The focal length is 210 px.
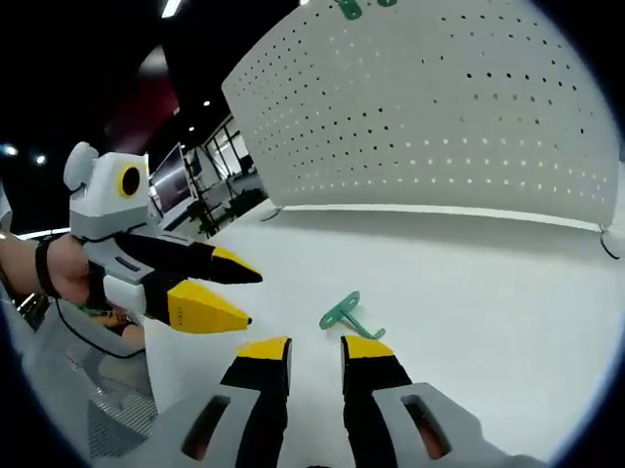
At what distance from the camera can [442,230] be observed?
0.717 ft

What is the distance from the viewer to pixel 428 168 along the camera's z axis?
228 millimetres

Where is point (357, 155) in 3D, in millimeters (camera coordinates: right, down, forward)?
(63, -129, 287)

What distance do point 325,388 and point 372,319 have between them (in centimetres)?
7.0

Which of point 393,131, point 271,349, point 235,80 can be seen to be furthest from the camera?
point 235,80

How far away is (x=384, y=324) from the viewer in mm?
152

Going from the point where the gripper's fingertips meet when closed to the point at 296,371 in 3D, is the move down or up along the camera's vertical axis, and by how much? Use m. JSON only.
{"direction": "down", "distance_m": 0.049}

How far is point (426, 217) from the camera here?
0.255 meters

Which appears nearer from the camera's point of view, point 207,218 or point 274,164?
point 274,164

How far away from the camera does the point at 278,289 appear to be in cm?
24.3

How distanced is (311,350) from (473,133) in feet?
0.925

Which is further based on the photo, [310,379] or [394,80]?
[394,80]

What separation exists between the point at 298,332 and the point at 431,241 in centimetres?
17.5

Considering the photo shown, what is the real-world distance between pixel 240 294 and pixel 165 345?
0.146 m

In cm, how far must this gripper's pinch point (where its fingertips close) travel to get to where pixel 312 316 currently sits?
6.3

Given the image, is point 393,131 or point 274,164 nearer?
point 393,131

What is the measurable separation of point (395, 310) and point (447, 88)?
9.57 inches

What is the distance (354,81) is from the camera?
210 millimetres

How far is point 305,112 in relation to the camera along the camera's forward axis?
0.958 ft

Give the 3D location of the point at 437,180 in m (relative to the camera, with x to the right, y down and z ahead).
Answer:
(0.160, -0.079, 0.228)

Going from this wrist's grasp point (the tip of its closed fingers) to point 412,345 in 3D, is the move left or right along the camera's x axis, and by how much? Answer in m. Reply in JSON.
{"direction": "right", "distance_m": 0.059}

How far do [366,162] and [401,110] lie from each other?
9.9 centimetres

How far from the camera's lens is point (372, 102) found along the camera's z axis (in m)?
0.218

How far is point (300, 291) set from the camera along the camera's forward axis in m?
0.226

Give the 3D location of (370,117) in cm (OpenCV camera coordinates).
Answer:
(7.4, -16.6, 23.5)

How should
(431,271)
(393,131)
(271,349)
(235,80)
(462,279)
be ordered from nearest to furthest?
(271,349) < (462,279) < (431,271) < (393,131) < (235,80)

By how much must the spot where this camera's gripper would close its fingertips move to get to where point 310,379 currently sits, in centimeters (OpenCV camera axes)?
(-1.6, 4.9, 0.2)
